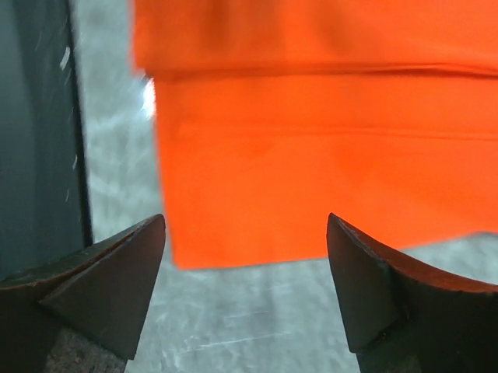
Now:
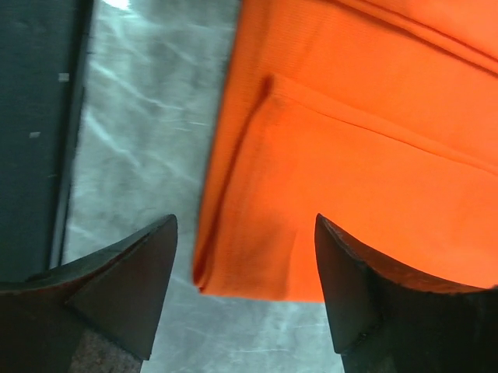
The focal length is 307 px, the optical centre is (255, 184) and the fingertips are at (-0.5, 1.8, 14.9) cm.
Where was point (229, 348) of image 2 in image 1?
[221, 315]
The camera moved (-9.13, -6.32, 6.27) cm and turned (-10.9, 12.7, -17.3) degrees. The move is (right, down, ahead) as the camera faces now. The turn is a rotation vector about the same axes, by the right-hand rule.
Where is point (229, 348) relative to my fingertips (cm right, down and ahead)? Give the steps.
In image 1: (221, 315)
Lens distortion: small
With the camera's turn undone = (221, 315) rotated by (10.9, -12.7, 17.3) degrees = (124, 231)
Disparity in y = 231 − 348 = -117 px
Pixels from centre = 231 − 184 = 47 px
Depth = (focal length × move down − pixels from centre × move ahead) ÷ disparity = (307 × (-6.32) − 47 × 6.27) ÷ (-117) = (-1940.24 − 294.69) ÷ (-117) = -2234.93 ÷ (-117) = 19.1 cm
Right of the camera = (x − centre x) × depth ÷ focal length = (229 − 255) × 19.1 ÷ 307 = -1.6 cm
Down from the camera = (y − centre y) × depth ÷ focal length = (348 − 184) × 19.1 ÷ 307 = 10.2 cm
Offset = (right, down, depth) − fingertips = (-1.6, 10.2, 19.1) − (-0.5, 1.8, 14.9) = (-1.1, 8.4, 4.2) cm
Between the fingers? no
